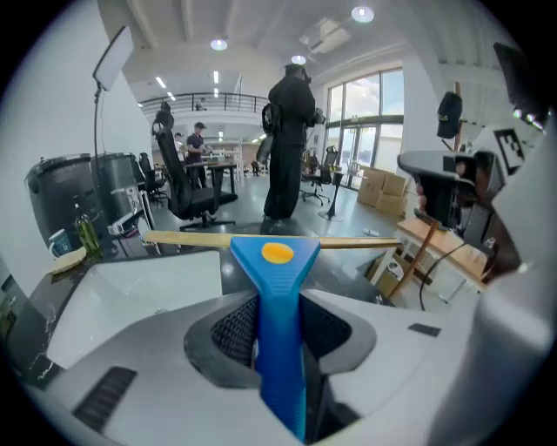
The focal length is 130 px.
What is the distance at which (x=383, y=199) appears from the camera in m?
2.637

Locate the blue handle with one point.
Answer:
(280, 295)

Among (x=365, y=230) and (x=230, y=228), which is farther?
(x=365, y=230)

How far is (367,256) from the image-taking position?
3.948 feet

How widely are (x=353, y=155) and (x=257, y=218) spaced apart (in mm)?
4669

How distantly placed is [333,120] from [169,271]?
6849mm

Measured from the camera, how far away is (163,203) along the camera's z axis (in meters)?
2.270

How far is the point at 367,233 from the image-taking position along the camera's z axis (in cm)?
161.1

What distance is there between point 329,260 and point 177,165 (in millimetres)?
1049

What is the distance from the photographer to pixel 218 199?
1.030 m

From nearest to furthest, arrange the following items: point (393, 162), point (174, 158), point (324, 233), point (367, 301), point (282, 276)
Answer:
1. point (282, 276)
2. point (367, 301)
3. point (174, 158)
4. point (324, 233)
5. point (393, 162)

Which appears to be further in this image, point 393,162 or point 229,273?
point 393,162

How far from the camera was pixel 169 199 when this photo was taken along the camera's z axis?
0.916m

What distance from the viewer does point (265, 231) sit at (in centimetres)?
42.0

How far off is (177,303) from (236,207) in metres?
2.136

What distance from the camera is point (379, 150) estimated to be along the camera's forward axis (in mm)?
3330

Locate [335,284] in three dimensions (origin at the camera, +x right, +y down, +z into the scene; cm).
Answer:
(11.8, 12.3, 24.2)

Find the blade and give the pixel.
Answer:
(174, 239)

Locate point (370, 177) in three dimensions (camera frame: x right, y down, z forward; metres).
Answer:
(2.402, -1.226, 2.891)
